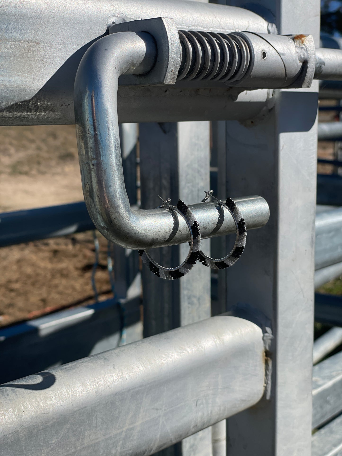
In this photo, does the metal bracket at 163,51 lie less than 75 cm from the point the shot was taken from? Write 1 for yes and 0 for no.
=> 1
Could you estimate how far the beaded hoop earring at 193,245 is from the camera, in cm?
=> 45.8
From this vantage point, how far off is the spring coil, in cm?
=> 46.4
